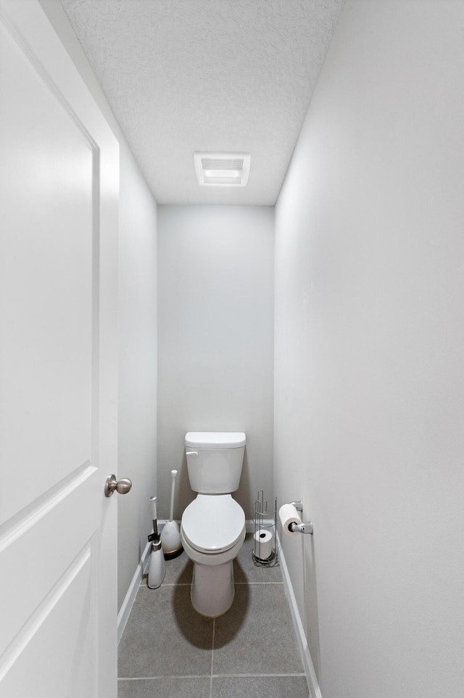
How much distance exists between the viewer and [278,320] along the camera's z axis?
6.98 feet

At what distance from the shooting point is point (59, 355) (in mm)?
709

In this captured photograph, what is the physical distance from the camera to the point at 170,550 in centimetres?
204

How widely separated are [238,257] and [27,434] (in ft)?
6.44

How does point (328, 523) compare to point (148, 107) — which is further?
point (148, 107)

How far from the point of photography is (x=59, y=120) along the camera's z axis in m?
0.71

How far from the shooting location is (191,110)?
139 cm

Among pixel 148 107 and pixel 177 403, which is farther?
pixel 177 403

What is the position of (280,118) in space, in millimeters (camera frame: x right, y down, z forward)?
(221, -1038, 1439)

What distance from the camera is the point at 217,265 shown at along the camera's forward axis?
233 cm

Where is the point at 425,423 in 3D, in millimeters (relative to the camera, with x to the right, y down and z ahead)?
(342, 131, 563)

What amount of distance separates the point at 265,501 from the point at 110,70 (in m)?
2.54

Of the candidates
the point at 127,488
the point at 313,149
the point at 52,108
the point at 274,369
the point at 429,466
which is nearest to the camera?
the point at 429,466

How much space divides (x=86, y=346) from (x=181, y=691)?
142 cm

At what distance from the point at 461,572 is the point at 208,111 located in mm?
1709

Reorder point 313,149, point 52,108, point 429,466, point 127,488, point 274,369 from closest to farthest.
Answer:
point 429,466 < point 52,108 < point 127,488 < point 313,149 < point 274,369

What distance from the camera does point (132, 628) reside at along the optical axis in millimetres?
1528

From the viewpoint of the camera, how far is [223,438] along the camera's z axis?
7.25 feet

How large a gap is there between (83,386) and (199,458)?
1.48 meters

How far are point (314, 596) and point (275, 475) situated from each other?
1.02m

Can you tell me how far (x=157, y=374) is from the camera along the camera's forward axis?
232 cm

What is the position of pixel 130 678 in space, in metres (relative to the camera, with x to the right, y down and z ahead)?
(-0.42, 1.34, 1.30)

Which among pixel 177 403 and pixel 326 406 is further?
pixel 177 403
